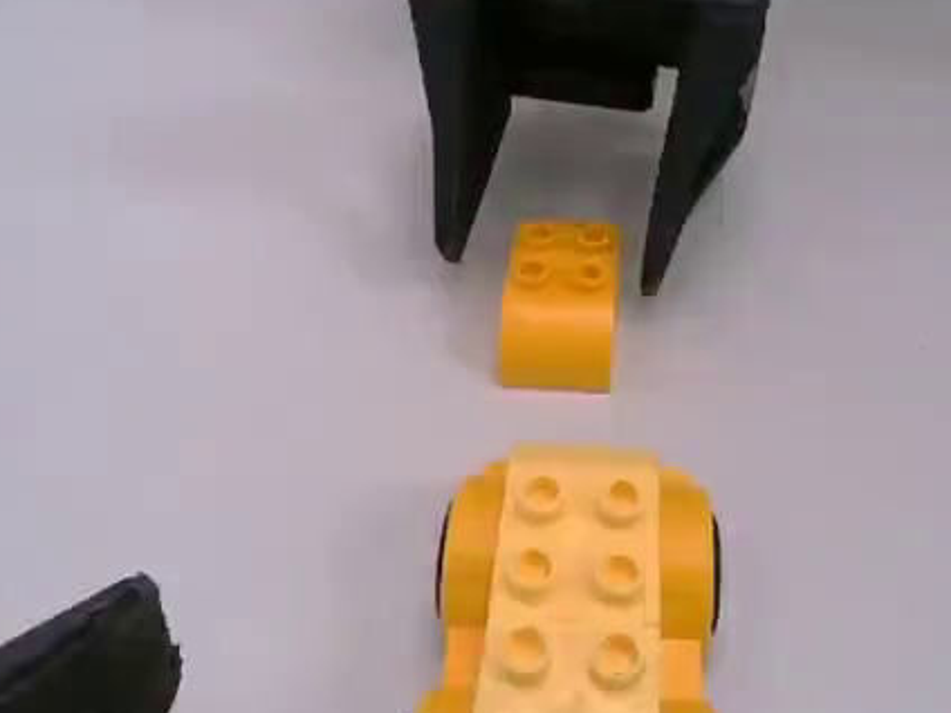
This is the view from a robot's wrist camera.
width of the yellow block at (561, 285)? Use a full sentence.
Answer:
The width across the yellow block at (561, 285) works out to 0.031m.
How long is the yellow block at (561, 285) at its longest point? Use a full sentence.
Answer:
Along its longest axis, the yellow block at (561, 285) measures 0.051m.
